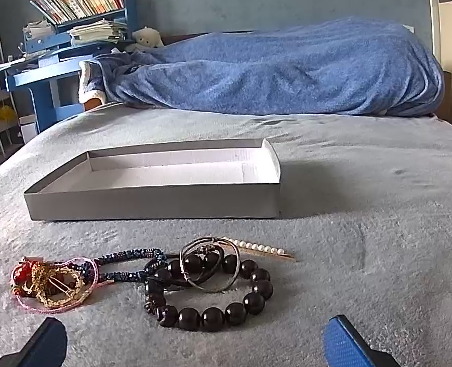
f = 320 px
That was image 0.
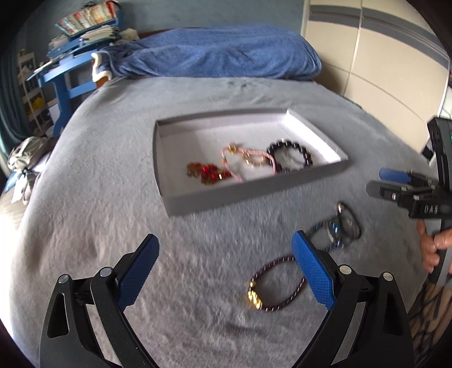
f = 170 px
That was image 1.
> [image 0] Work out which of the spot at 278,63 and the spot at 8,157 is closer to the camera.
That's the spot at 278,63.
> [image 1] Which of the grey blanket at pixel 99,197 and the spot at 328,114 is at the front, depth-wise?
That would be the grey blanket at pixel 99,197.
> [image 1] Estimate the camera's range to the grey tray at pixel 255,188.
Looks like 0.199 m.
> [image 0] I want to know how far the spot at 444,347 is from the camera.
I'd say 0.144 m.
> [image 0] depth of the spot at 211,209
Its depth is about 0.318 m.
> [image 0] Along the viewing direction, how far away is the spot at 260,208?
Depth: 0.316 m.
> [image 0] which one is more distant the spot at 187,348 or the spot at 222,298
The spot at 222,298, by depth.
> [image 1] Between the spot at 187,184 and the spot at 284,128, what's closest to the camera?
The spot at 187,184 is closer to the camera.
